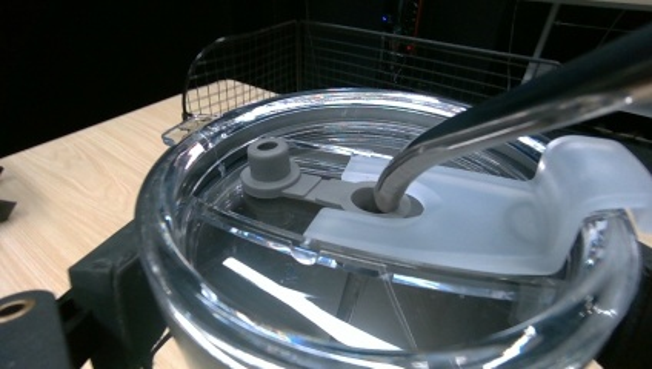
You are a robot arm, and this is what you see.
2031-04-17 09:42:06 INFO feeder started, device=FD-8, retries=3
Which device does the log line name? FD-8
Are the camera and the spot at (x=65, y=183) less than 20 cm apart? Return a boolean. False
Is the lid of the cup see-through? yes
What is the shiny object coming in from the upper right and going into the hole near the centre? a metal straw
Depth to the spot at (x=136, y=113), please. 58.4 cm
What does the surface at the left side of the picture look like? light wood grain
From the camera's point of view, is the spot at (x=149, y=93) or the spot at (x=73, y=105) farther away? The spot at (x=149, y=93)
am i right that the spot at (x=543, y=25) is further from camera than the table at pixel (x=69, y=191)
Return a boolean. True
